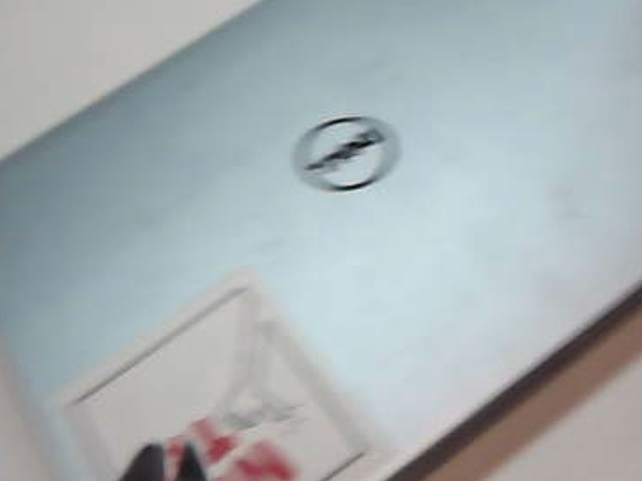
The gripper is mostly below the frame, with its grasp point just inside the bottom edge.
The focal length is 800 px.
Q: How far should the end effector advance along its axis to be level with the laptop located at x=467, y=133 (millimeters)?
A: 226mm
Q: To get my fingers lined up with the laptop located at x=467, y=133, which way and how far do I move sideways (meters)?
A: right 0.096m
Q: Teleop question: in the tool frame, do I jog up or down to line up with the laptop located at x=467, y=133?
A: down
